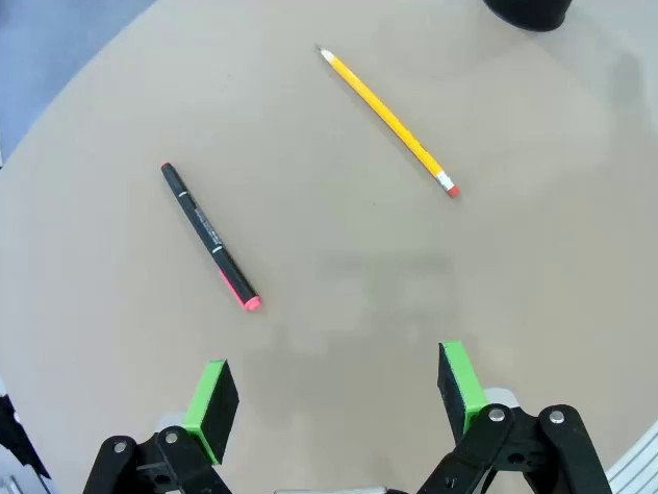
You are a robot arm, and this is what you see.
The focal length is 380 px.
What's the depth to point (545, 149)? Use inches.
Answer:
approx. 9.3 inches
Point (192, 228) — depth? Use inches.
Answer:
approx. 10.7 inches
How far off is point (610, 32) from whoever took this picture? Use inches.
Answer:
approx. 9.3 inches
Work out which of point (108, 74) and point (364, 66) is closer to the camera.
Answer:
point (364, 66)
What's the range from the camera to point (591, 423)? Use inches.
Answer:
approx. 8.1 inches
Now find how far point (192, 228) is from point (364, 66). Use inches.
Answer:
approx. 7.1 inches
